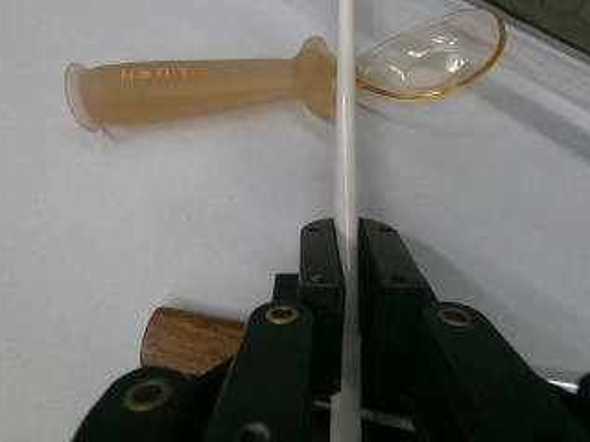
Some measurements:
more distant of the brown wooden handle at (x=190, y=339) / the amber spoon at (x=283, y=78): amber spoon
est. distance the amber spoon at (x=283, y=78) to the spot at (x=251, y=85) (centimeters): 1.0
measured depth of the thin white chopstick at (x=343, y=118) (centimeters): 11.6
closer to camera (the spot at (x=87, y=400) vs the spot at (x=106, y=139)): spot at (x=87, y=400)
depth order the spot at (x=30, y=35) vs the spot at (x=251, y=85) - farther: spot at (x=30, y=35)
